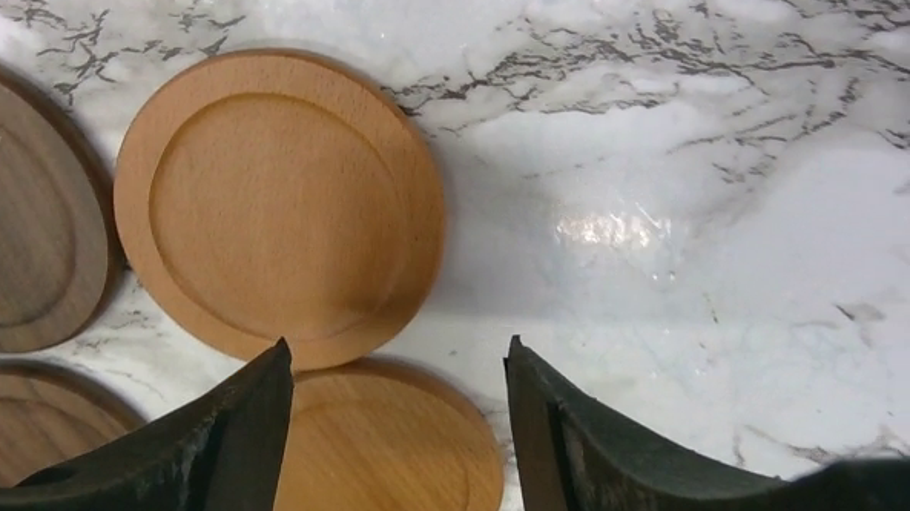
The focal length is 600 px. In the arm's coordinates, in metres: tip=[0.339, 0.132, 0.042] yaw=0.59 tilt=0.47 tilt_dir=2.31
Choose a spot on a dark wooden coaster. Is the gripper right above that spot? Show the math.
Dark wooden coaster: pixel (25, 263)
Spot straight below the gripper: (407, 318)
Error right in the picture ≈ -0.110 m
Error up in the picture ≈ 0.015 m
Picture right, in the arm's axes = (cos(yaw), sin(yaw)) = (cos(0.59), sin(0.59)) = (0.831, 0.556)
Picture up, in the arm's axes = (-sin(yaw), cos(yaw)) = (-0.556, 0.831)
Move = error right × picture right + error up × picture up = -0.110 × (0.831, 0.556) + 0.015 × (-0.556, 0.831) = (-0.100, -0.049) m
New position = tip + move = (0.339, 0.132) + (-0.100, -0.049) = (0.239, 0.083) m
Distance to move = √((-0.100)² + (-0.049)²) = 0.111 m
Lined up (within 0.02 m)? 0.111 ≥ 0.02, so no
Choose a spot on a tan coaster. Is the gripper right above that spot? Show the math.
Tan coaster: pixel (393, 476)
Spot straight below the gripper: (407, 318)
Error right in the picture ≈ -0.006 m
Error up in the picture ≈ -0.059 m
Picture right, in the arm's axes = (cos(yaw), sin(yaw)) = (cos(0.59), sin(0.59)) = (0.831, 0.556)
Picture up, in the arm's axes = (-sin(yaw), cos(yaw)) = (-0.556, 0.831)
Move = error right × picture right + error up × picture up = -0.006 × (0.831, 0.556) + (-0.059) × (-0.556, 0.831) = (0.028, -0.052) m
New position = tip + move = (0.339, 0.132) + (0.028, -0.052) = (0.367, 0.080) m
Distance to move = √(0.028² + (-0.052)²) = 0.059 m
Lined up (within 0.02 m)? 0.059 ≥ 0.02, so no
